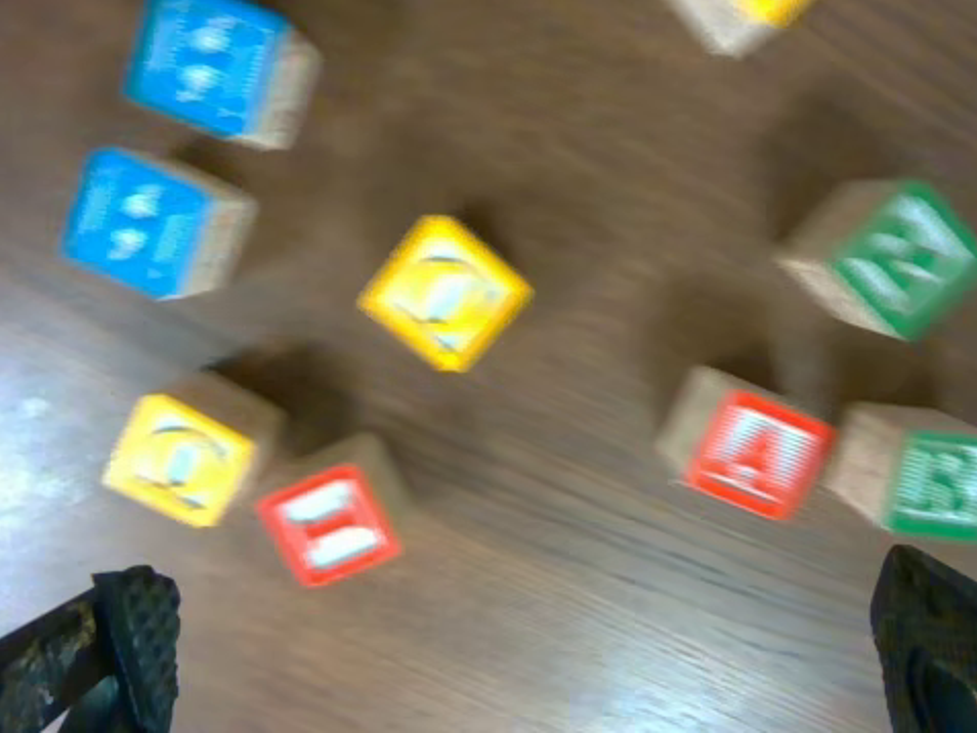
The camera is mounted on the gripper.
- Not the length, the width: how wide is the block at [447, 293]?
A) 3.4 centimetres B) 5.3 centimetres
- A
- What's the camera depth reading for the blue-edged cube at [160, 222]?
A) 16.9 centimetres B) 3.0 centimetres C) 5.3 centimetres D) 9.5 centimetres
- A
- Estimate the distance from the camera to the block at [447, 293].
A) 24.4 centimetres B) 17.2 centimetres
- B
